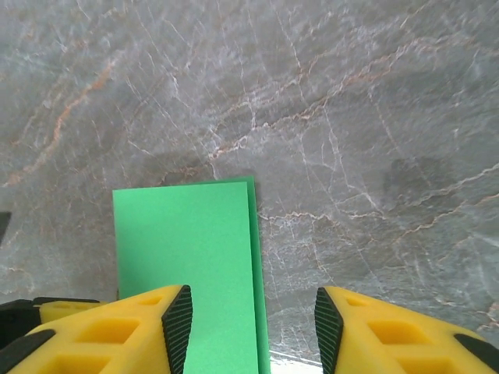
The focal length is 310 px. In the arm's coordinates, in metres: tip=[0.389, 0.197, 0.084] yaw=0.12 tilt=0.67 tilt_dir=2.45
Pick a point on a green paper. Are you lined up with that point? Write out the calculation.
Green paper: at (191, 235)
Going straight down, the gripper lands at: (317, 257)
Gap right in the image ≈ -0.066 m
Gap up in the image ≈ 0.008 m
Image right, in the arm's axes = (cos(yaw), sin(yaw)) = (cos(0.12), sin(0.12)) = (0.993, 0.120)
Image up, in the arm's axes = (-sin(yaw), cos(yaw)) = (-0.120, 0.993)
Move = gap right · image right + gap up · image up = -0.066 · (0.993, 0.120) + 0.008 · (-0.120, 0.993) = (-0.066, 0.000) m
Target = tip + move = (0.389, 0.197) + (-0.066, 0.000) = (0.323, 0.197) m
Length of the move = √((-0.066)² + 0.000²) = 0.066 m
Lined up (within 0.02 m)? 0.066 ≥ 0.02, so no
